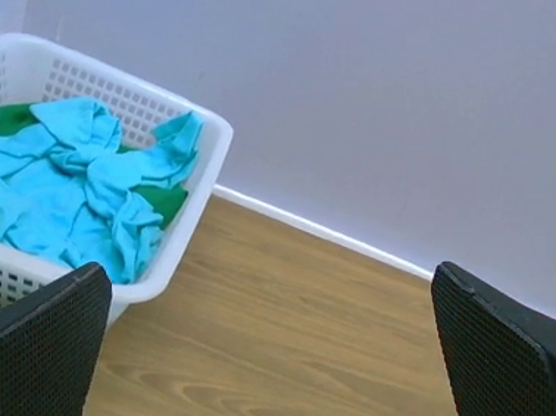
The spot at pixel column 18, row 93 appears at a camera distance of 640 millimeters.
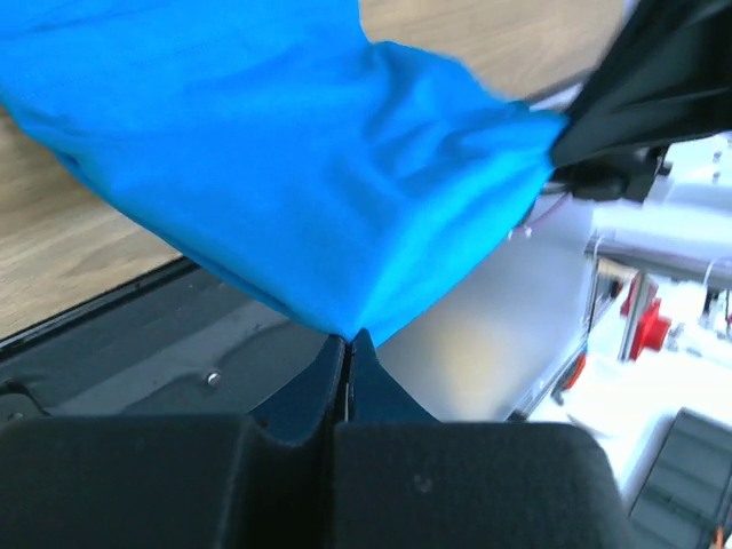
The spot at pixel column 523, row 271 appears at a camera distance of 623 millimeters.
